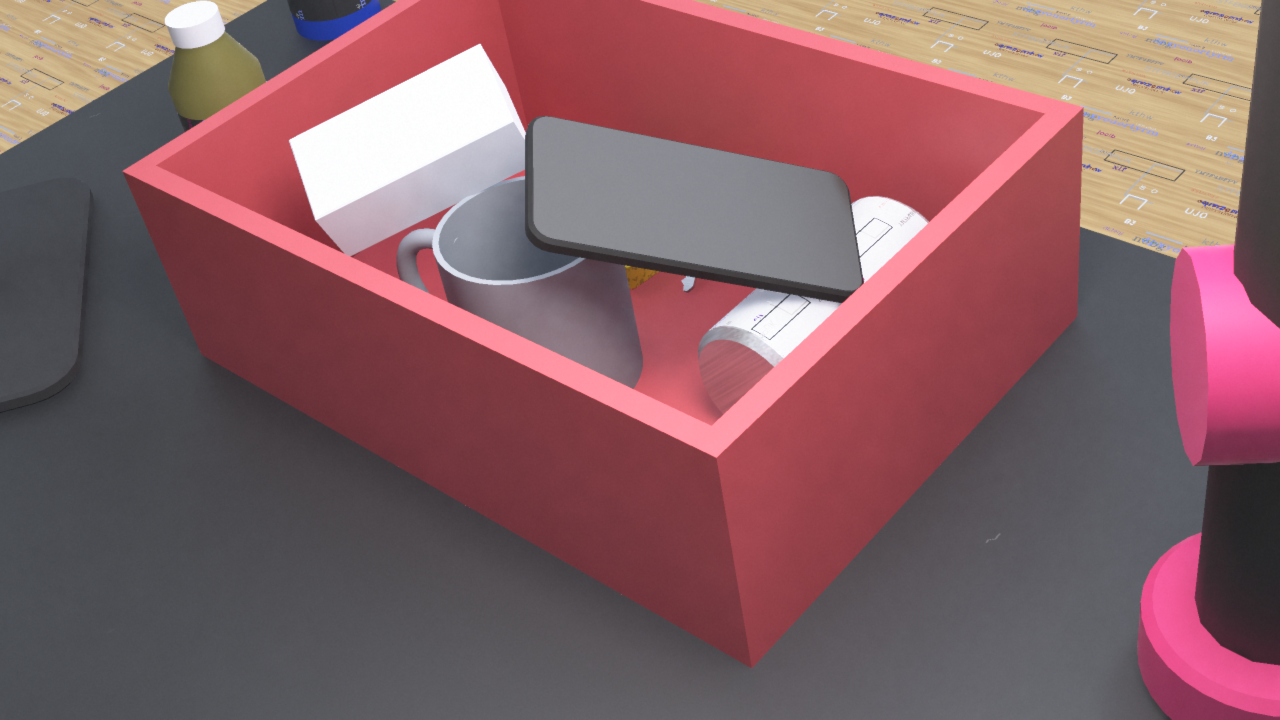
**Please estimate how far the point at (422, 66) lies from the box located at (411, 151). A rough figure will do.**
0.17 metres

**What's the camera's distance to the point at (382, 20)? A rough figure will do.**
0.87 metres

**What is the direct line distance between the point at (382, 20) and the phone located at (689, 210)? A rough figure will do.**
0.26 metres

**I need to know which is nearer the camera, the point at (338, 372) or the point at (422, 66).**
the point at (338, 372)

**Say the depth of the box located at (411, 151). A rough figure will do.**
0.75 metres

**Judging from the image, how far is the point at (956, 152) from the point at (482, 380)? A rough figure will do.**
0.26 metres

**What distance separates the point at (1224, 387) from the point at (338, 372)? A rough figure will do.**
0.42 metres

